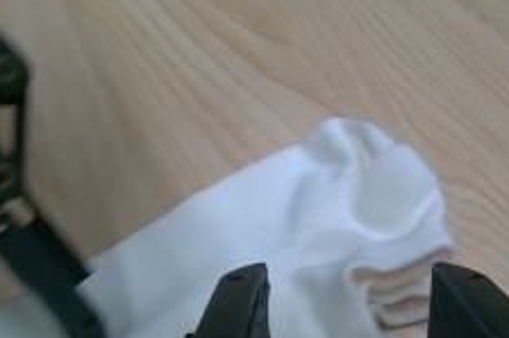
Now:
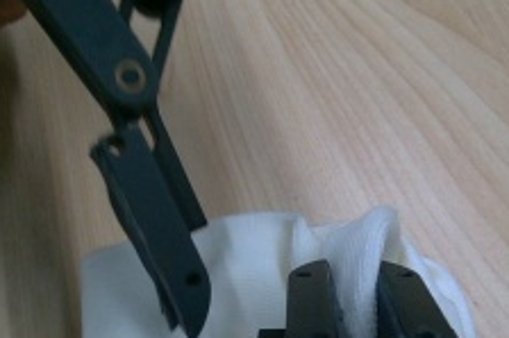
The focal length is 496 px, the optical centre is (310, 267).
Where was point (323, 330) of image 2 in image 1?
on the gripper
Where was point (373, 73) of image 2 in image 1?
[224, 160]
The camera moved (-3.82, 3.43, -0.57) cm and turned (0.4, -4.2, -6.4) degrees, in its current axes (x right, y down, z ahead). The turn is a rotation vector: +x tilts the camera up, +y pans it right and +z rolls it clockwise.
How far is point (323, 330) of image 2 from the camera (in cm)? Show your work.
Match in image 1: it moves with the camera, so can't triangulate
Depth by eye: about 7.6 cm
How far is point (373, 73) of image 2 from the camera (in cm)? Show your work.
Match in image 1: (224, 160)
Lens distortion: small
Corrected for the turn = (224, 160) rotated by (-0.4, 4.2, 6.4) degrees = (273, 158)
Disparity in x = 273 - 373 = -100 px
Pixels from centre = 273 - 310 = -37 px
Depth = (focal length * move right - pixels from centre * move ahead) / disparity = (496 * (-3.82) - (-37) * (-0.57)) / (-100) = (-1894.72 - 21.09) / (-100) = -1915.81 / (-100) = 19.2 cm
